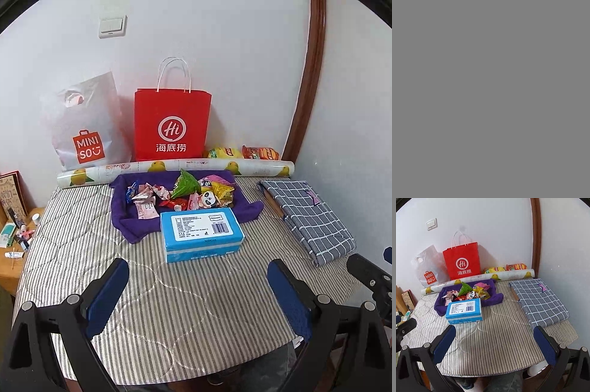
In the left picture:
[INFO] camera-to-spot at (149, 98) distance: 45.9 centimeters
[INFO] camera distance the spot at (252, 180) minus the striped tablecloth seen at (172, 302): 37.4 centimeters
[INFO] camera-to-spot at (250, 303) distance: 28.9 centimeters
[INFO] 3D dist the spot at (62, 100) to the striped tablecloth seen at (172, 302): 55.6 centimeters
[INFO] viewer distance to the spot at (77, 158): 47.5 centimeters
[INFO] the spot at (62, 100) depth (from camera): 35.5 centimeters
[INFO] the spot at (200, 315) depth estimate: 26.5 centimeters
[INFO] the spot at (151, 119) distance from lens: 50.2 centimeters
